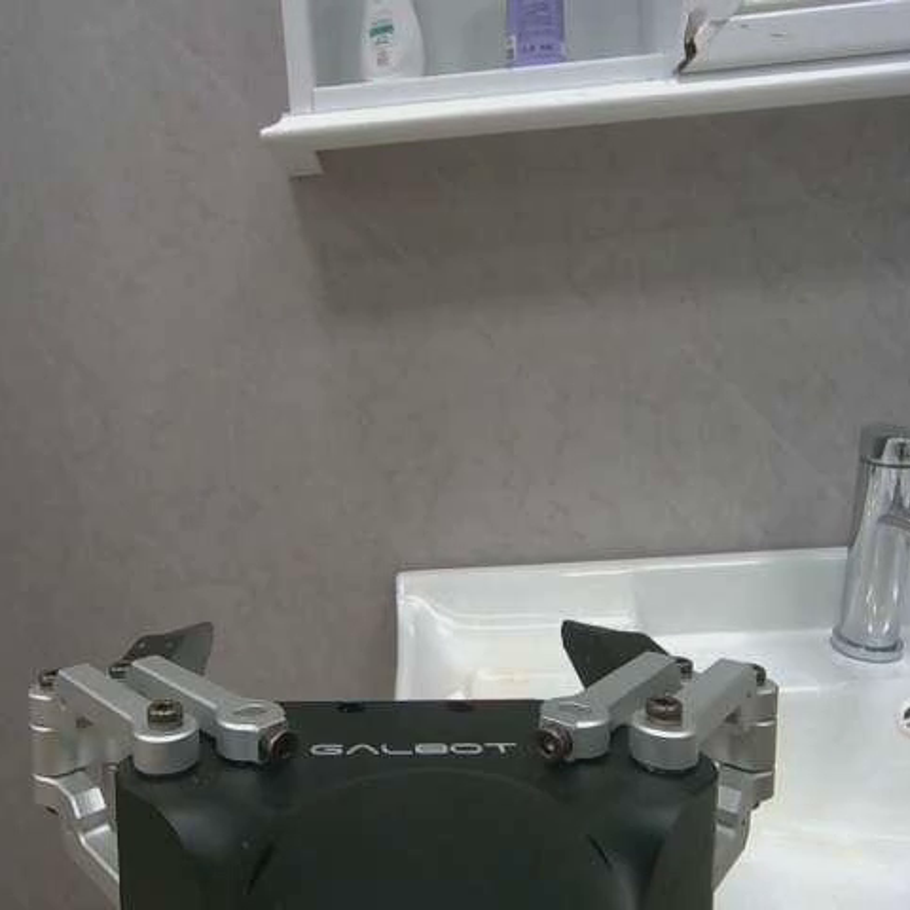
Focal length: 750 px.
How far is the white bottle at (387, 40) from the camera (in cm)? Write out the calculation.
Physical size ≈ 4.3 cm
Edges: (363, 40), (421, 40)
Size in the image = 421 − 363 = 58 px
Distance from the camera = focal length × physical size ÷ size in the image = 750 × 4.3 ÷ 58 = 55.6 cm
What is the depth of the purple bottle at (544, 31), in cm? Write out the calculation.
Physical size ≈ 4.0 cm
Edges: (509, 33), (564, 31)
Size in the image = √((564 − 509)² + (33 − 31)²) = 55 px
Distance from the camera = focal length × physical size ÷ size in the image = 750 × 4.0 ÷ 55 = 54.5 cm
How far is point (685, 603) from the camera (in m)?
0.670
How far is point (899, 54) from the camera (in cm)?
49.8
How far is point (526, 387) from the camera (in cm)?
67.2
